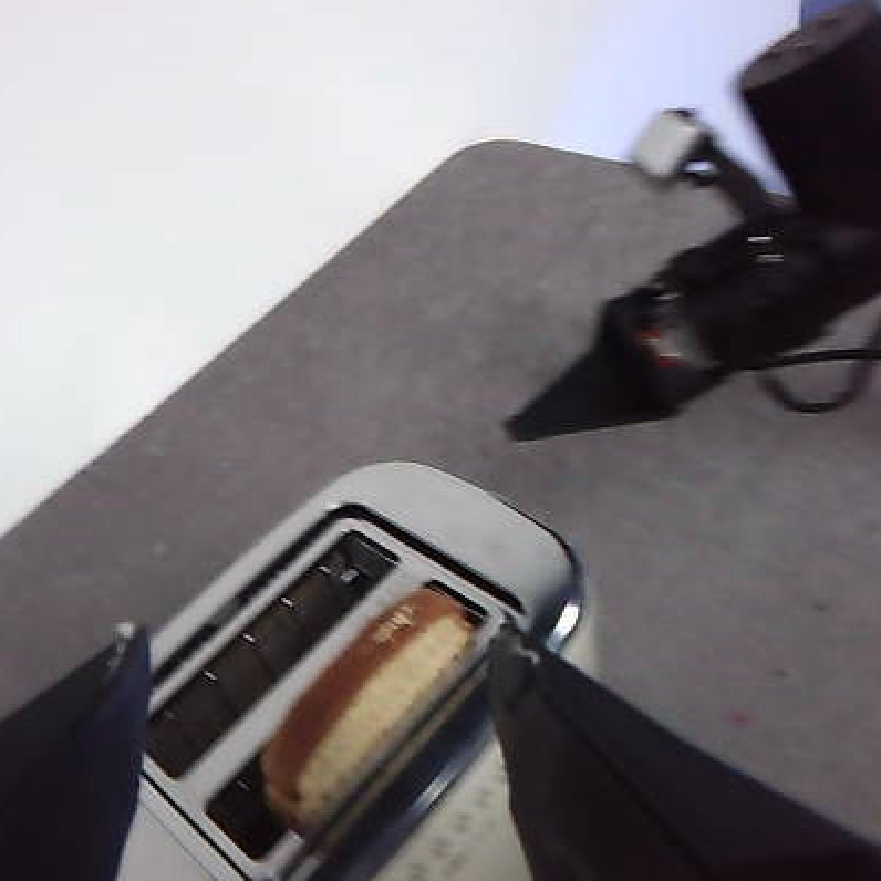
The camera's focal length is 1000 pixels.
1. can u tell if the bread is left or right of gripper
Right.
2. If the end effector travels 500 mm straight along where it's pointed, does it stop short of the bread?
No.
